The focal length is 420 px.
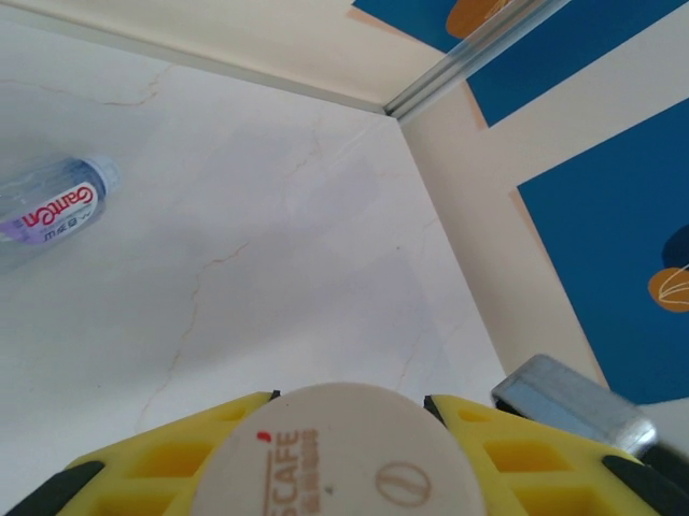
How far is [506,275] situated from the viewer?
2.344 feet

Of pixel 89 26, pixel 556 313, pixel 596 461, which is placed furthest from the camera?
pixel 556 313

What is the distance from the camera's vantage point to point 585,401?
12.4 cm

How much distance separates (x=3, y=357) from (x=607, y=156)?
2.346ft

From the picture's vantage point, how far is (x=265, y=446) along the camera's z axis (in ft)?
0.21

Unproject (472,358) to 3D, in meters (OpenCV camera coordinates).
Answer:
(0.190, 0.152, 0.633)

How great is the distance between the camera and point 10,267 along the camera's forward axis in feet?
0.92

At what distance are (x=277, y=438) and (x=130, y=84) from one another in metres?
0.43

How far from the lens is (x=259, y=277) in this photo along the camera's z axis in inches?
16.54

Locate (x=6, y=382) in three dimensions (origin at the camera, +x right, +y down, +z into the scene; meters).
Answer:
(-0.207, 0.076, 0.256)

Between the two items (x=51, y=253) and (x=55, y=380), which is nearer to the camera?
(x=55, y=380)

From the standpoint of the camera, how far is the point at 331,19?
526 millimetres

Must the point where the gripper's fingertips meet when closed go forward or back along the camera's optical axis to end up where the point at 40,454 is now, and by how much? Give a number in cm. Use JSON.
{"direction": "forward", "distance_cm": 16.1}

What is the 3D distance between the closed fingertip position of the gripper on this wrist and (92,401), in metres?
0.26

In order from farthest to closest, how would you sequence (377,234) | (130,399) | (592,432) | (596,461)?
(377,234) > (130,399) > (592,432) > (596,461)

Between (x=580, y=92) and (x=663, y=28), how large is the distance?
0.11 m

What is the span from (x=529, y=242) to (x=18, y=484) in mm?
678

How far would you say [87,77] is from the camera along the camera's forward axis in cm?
37.3

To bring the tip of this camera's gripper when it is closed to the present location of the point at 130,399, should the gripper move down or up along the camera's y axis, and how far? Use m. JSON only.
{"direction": "down", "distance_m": 0.066}

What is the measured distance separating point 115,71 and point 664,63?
663 mm

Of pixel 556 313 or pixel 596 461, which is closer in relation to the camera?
pixel 596 461

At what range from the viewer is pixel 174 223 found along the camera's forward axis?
0.38 metres

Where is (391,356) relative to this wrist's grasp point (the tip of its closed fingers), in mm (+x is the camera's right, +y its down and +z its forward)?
(54, 84, 417)

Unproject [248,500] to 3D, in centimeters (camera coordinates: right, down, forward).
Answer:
(-1.2, 3.1, 5.4)

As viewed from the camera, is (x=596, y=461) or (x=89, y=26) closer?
(x=596, y=461)

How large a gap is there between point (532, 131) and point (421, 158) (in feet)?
0.66

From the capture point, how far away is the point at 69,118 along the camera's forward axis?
0.35 m
